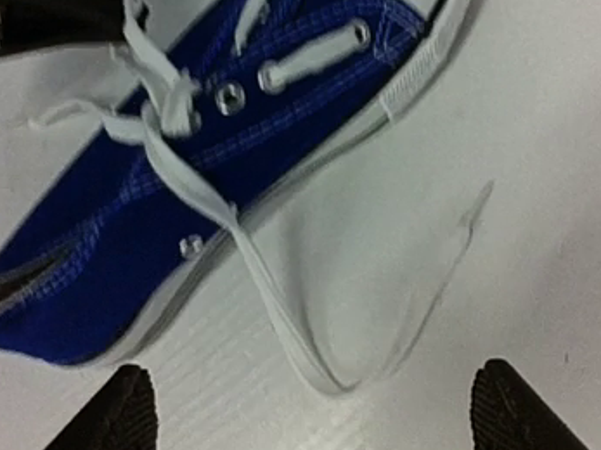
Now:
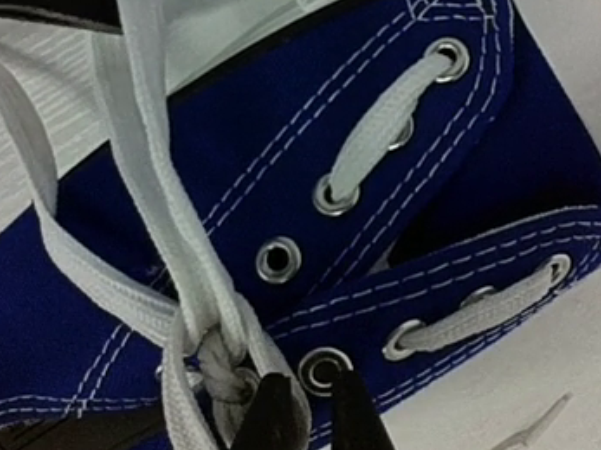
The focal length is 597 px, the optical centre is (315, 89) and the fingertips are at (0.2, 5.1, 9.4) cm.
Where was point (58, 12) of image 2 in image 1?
[93, 6]
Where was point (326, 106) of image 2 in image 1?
[228, 23]
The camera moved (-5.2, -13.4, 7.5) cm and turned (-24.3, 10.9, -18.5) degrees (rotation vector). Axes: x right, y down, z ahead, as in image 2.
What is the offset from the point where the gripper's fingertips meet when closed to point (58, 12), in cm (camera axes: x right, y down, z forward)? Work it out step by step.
Match in image 1: (93, 6)
Lens distortion: significant, but it mostly cancels in the depth
Corrected for the turn = (93, 6) rotated by (24.3, -10.9, 18.5) degrees = (-12, -428)
Parallax in y = -428 - 12 = -440 px
Pixels from centre = -428 - 89 = -517 px
Depth = (focal length * move down - pixels from centre * move ahead) / parallax = (597 * (-13.4) - (-517) * 7.5) / (-440) = (-7999.8 - (-3877.5)) / (-440) = -4122.3 / (-440) = 9.4 cm
Right of the camera: about -4.3 cm
Down from the camera: about -1.3 cm
Offset = (right, down, depth) - fingertips = (-4.3, -1.3, 9.4) - (0.2, 5.1, 9.4) = (-4.5, -6.4, 0.0) cm
Is that point where the fingertips would close? no
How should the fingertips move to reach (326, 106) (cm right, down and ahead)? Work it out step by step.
Match in image 1: (228, 23)
Lens distortion: small
Corrected for the turn = (228, 23) rotated by (24.3, -10.9, 18.5) degrees = (161, -324)
Parallax in y = -324 - 106 = -430 px
Pixels from centre = -324 - 89 = -413 px
Depth = (focal length * move down - pixels from centre * move ahead) / parallax = (597 * (-13.4) - (-413) * 7.5) / (-430) = (-7999.8 - (-3097.5)) / (-430) = -4902.3 / (-430) = 11.4 cm
Right of the camera = (x - centre x) * depth / focal length = (326 - 315) * 11.4 / 597 = 0.2 cm
Down from the camera = (y - centre y) * depth / focal length = (106 - 89) * 11.4 / 597 = 0.3 cm
Offset = (right, down, depth) - fingertips = (0.2, 0.3, 11.4) - (0.2, 5.1, 9.4) = (0.0, -4.8, 2.0) cm
Is that point where the fingertips would close? no
